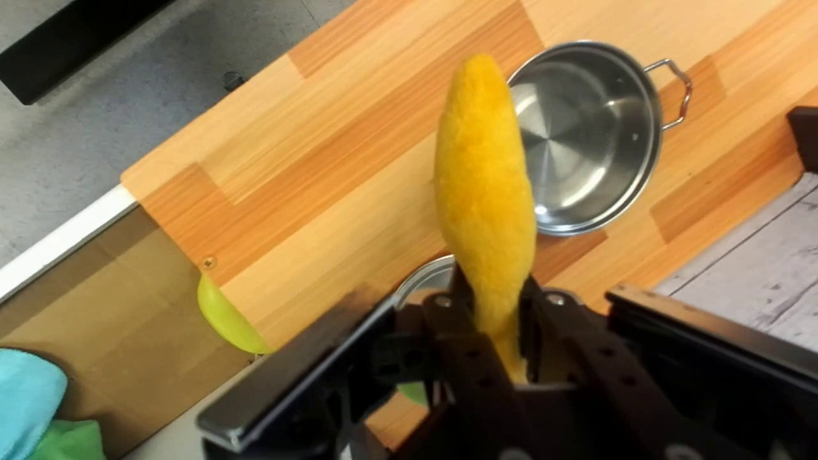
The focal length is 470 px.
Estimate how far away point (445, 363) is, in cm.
9.7
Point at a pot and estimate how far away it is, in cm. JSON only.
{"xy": [587, 140], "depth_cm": 26.9}
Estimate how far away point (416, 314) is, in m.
0.134
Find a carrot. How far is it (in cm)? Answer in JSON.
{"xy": [483, 173], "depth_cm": 14.0}
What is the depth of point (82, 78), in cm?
73.6
